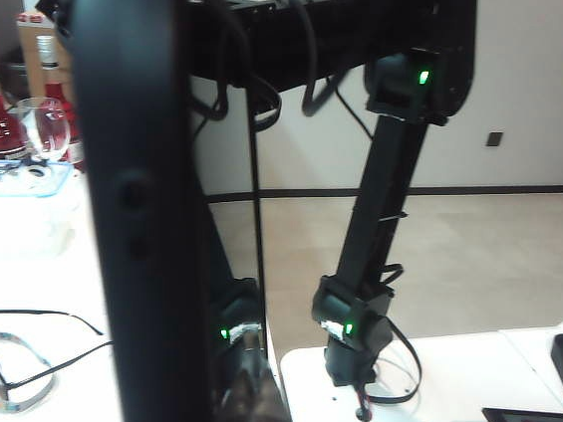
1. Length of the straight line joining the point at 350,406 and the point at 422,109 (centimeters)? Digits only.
35.1
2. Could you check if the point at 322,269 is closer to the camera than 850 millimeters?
Nope
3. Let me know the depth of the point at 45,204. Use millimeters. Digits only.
675
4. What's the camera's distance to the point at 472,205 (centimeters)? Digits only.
296.1
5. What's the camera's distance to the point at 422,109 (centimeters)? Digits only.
40.0
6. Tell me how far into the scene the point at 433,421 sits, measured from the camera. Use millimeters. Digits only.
531
